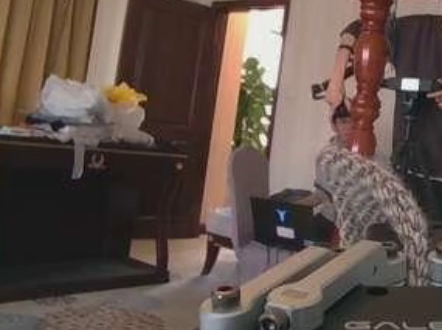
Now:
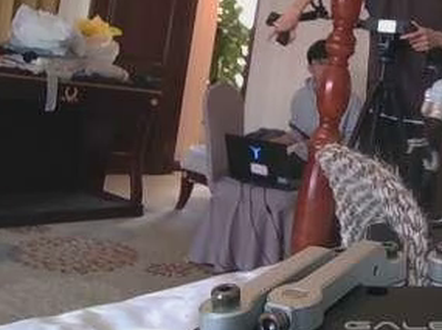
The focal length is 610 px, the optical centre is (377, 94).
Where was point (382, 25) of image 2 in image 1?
[405, 84]
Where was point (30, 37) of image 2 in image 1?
[58, 106]
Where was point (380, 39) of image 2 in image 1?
[404, 98]
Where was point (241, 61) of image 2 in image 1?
[264, 120]
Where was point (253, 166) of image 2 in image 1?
[279, 229]
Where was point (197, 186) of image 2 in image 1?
[223, 250]
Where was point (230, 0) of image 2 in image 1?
[252, 61]
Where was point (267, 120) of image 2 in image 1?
[292, 180]
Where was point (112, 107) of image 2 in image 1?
[138, 173]
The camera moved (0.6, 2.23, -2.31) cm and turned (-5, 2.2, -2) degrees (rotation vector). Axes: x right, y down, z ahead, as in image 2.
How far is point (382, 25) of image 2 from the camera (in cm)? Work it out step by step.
In image 1: (405, 84)
Lens distortion: small
Without the rotation = (405, 84) rotated by (5, -2.2, 2) degrees = (383, 31)
Disparity in y = 31 − 25 = 6 px, too small to triangulate
Depth by eye ≈ 230.0 cm
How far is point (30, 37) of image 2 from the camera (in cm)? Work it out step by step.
In image 1: (58, 106)
Lens distortion: small
Without the rotation = (58, 106) rotated by (5, -2.2, 2) degrees = (27, 41)
Disparity in y = 41 − 37 = 4 px, too small to triangulate
Depth by eye ≈ 320.1 cm
